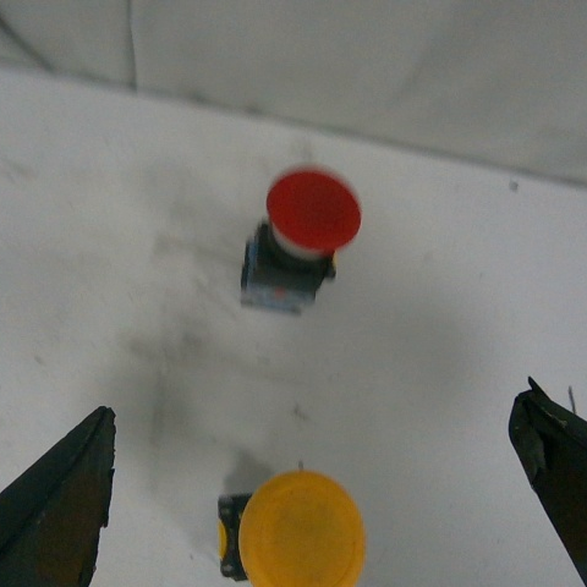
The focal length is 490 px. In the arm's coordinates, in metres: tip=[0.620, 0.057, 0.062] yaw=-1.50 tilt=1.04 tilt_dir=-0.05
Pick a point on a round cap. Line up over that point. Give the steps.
Round cap: at (301, 530)
Spot straight below the gripper: (215, 488)
Offset right in the picture: about 0.017 m
Offset up in the picture: about -0.020 m
Picture right, in the arm's axes = (cos(yaw), sin(yaw)) = (cos(-1.50), sin(-1.50)) = (0.071, -0.997)
Picture up, in the arm's axes = (-sin(yaw), cos(yaw)) = (0.997, 0.071)
Move = offset right * picture right + offset up * picture up = 0.017 * (0.071, -0.997) + (-0.020) * (0.997, 0.071) = (-0.019, -0.018) m
Target = tip + move = (0.620, 0.057) + (-0.019, -0.018) = (0.601, 0.039) m
Length of the move = sqrt((-0.019)^2 + (-0.018)^2) = 0.026 m
Lined up already (within 0.02 m)? 0.026 >= 0.02, so no
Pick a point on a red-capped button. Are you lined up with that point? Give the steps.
Red-capped button: at (313, 212)
Spot straight below the gripper: (215, 488)
Offset right in the picture: about 0.022 m
Offset up in the picture: about 0.089 m
Picture right, in the arm's axes = (cos(yaw), sin(yaw)) = (cos(-1.50), sin(-1.50)) = (0.071, -0.997)
Picture up, in the arm's axes = (-sin(yaw), cos(yaw)) = (0.997, 0.071)
Move = offset right * picture right + offset up * picture up = 0.022 * (0.071, -0.997) + 0.089 * (0.997, 0.071) = (0.090, -0.016) m
Target = tip + move = (0.620, 0.057) + (0.090, -0.016) = (0.710, 0.041) m
Length of the move = sqrt(0.090^2 + (-0.016)^2) = 0.091 m
Lined up (within 0.02 m)? 0.091 >= 0.02, so no
